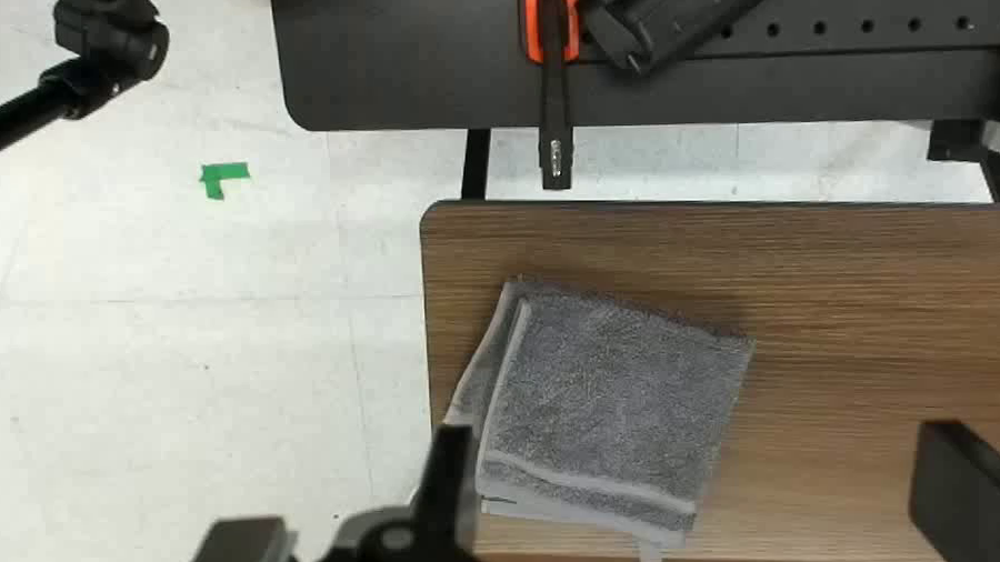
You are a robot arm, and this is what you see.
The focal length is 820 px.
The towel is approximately 0.188 metres in width.
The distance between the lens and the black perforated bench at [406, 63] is 0.482 metres.
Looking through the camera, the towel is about 0.551 metres away.
